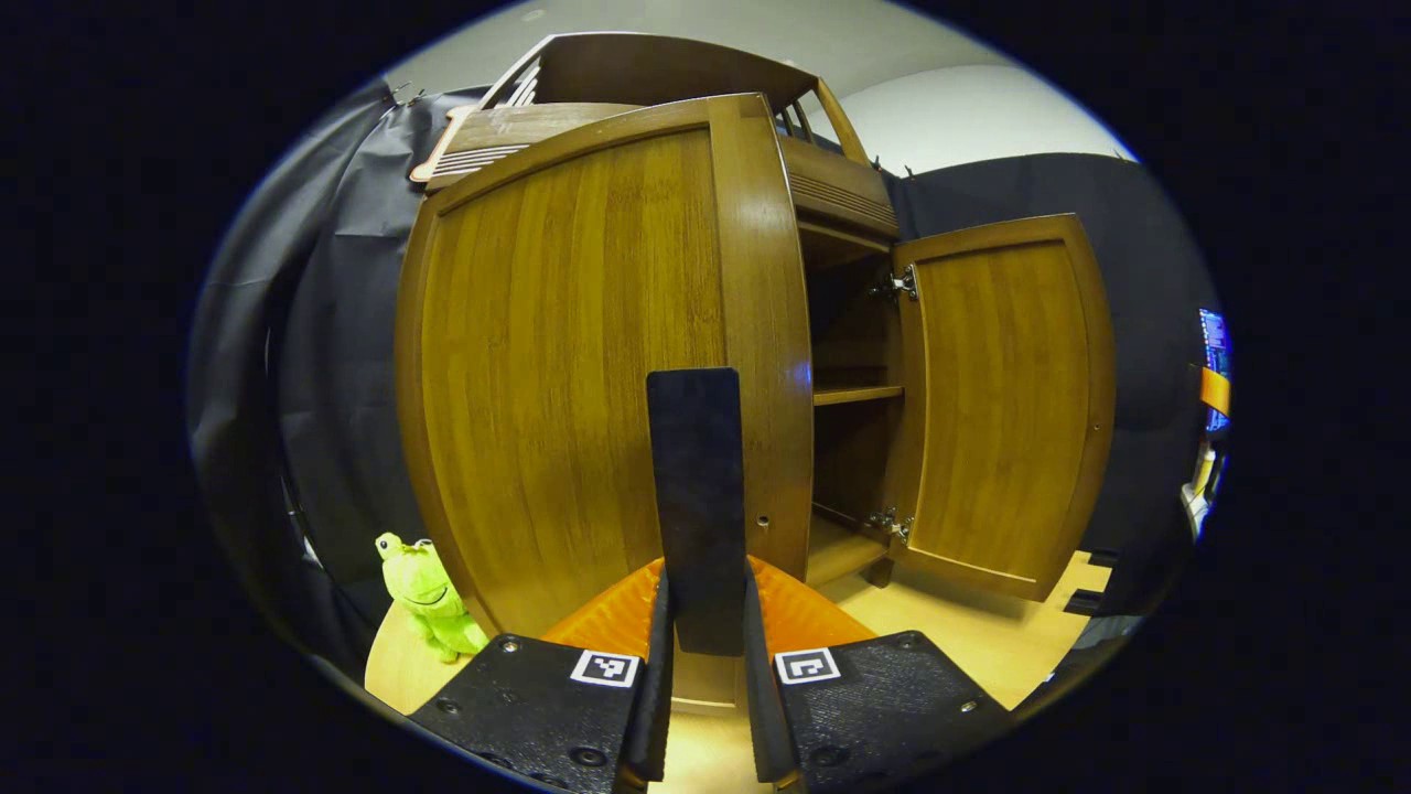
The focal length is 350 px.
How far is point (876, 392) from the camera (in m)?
0.381
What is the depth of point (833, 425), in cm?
54.4
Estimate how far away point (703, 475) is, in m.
0.108
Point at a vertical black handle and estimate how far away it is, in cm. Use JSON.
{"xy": [697, 506], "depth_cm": 10.9}
